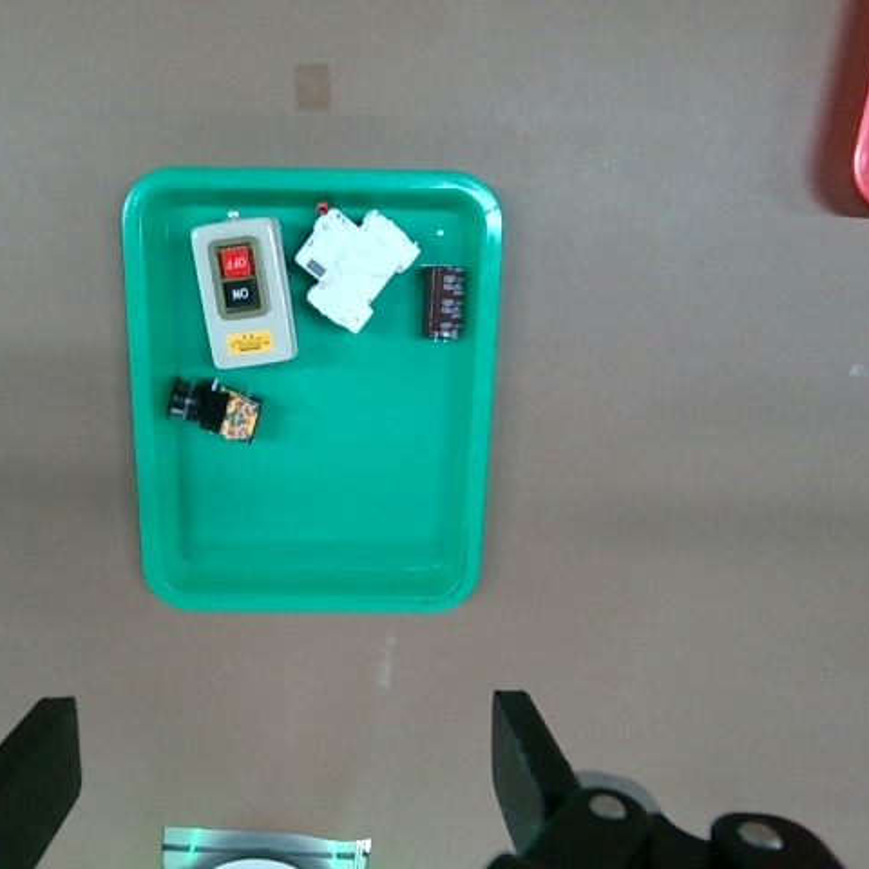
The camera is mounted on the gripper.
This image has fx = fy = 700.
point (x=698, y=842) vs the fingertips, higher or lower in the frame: lower
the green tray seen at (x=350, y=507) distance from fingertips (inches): 16
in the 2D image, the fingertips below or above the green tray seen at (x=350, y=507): below
